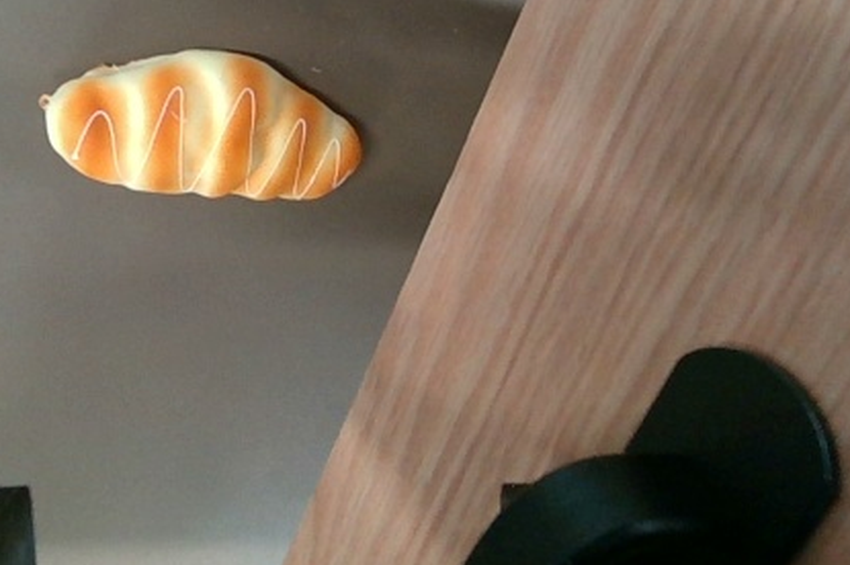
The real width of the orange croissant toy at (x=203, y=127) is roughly 6.0 centimetres.
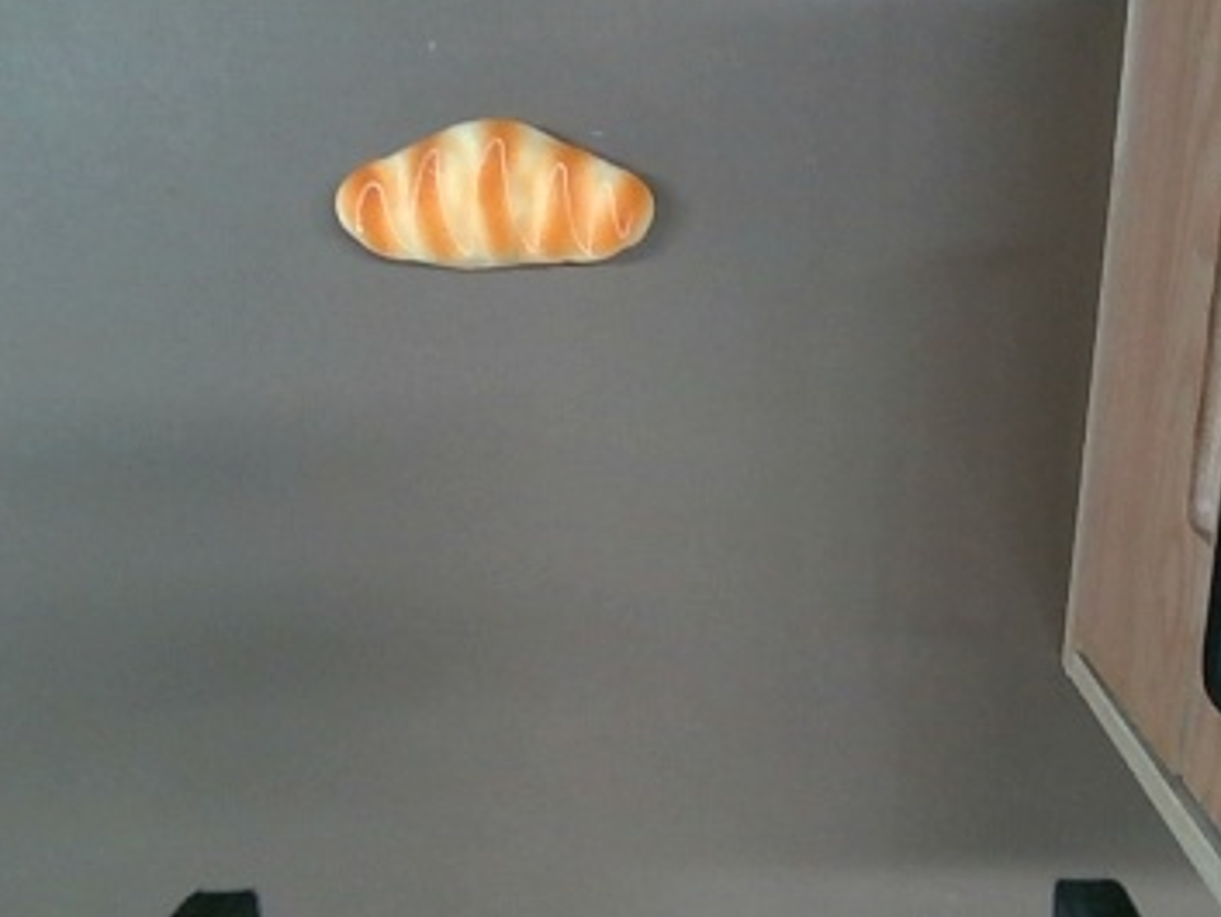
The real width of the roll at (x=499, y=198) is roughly 6.4 centimetres.
